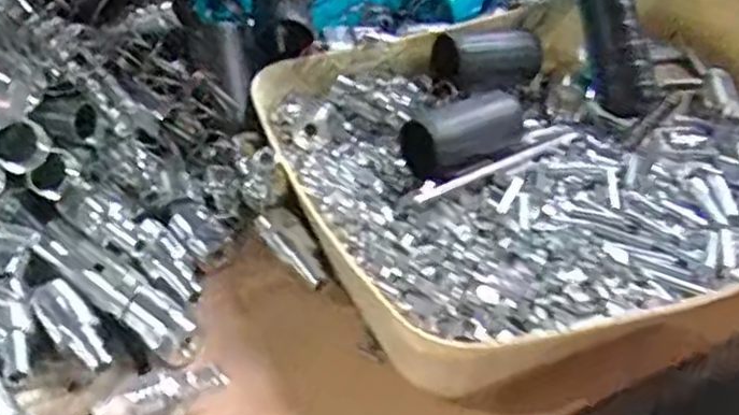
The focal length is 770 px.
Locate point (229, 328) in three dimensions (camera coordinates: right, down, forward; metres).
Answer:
(-0.066, 0.058, 0.372)

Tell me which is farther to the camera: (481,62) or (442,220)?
(481,62)

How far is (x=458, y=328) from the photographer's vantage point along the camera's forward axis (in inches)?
12.44

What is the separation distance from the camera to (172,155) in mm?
415

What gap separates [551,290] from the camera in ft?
1.101

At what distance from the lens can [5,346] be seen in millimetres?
353

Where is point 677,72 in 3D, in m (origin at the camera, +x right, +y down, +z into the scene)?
(0.211, -0.092, 0.516)

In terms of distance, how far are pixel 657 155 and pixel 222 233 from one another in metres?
0.240

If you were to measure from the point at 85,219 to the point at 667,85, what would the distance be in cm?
36.5

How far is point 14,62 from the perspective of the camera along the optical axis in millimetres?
401

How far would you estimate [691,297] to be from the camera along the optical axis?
33.2 centimetres

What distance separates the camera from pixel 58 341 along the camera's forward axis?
1.170 ft

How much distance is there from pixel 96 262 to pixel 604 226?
244 millimetres

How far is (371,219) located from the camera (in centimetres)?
35.9

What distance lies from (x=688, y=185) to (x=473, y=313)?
0.152m

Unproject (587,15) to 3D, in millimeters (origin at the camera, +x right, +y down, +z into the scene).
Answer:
(132, -115, 457)

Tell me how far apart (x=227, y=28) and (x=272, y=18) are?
1.03 inches

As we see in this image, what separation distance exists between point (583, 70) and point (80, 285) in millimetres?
314

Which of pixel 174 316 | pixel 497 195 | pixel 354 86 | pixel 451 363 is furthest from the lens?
pixel 354 86

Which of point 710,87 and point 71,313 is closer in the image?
point 71,313

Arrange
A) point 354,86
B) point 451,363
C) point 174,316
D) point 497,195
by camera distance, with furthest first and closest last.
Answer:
point 354,86, point 497,195, point 174,316, point 451,363

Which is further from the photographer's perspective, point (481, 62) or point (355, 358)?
point (481, 62)

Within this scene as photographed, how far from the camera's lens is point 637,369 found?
1.134 ft
